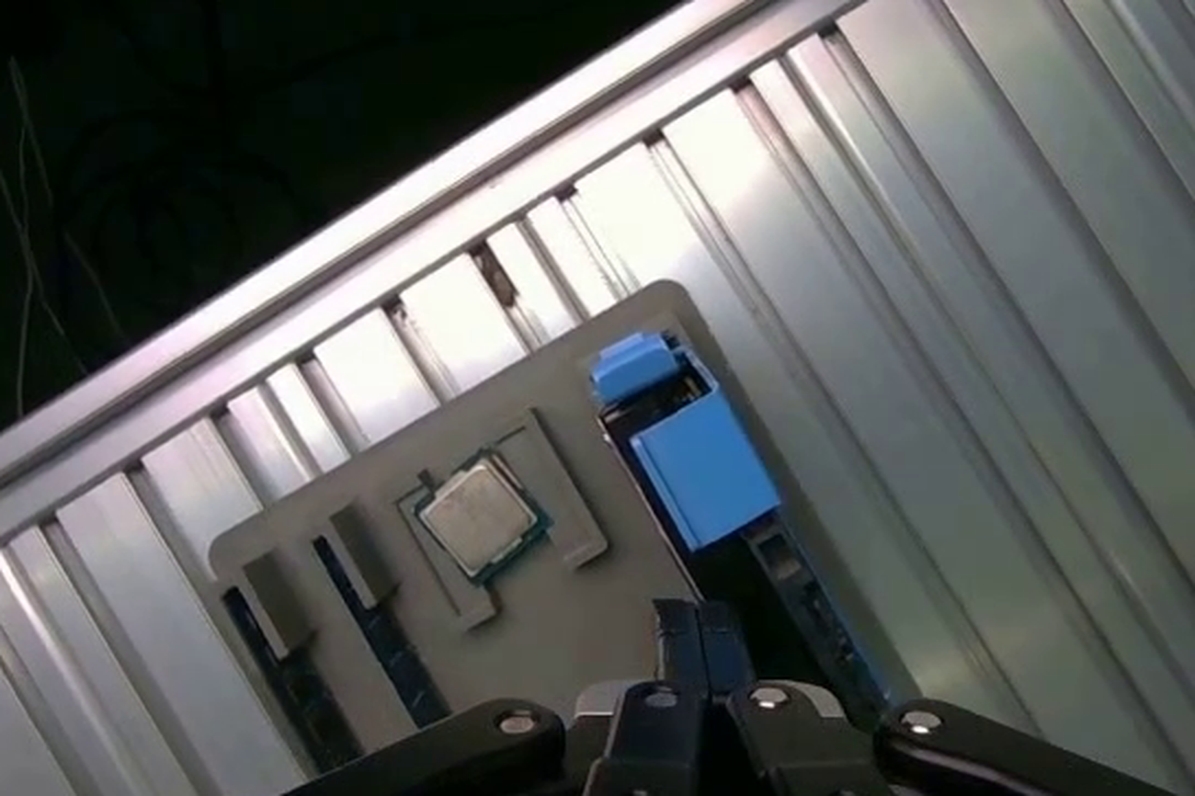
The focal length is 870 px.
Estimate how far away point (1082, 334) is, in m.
0.328
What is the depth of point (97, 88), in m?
1.162
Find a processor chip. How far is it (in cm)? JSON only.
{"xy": [479, 514], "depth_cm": 31.0}
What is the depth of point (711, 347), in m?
0.325
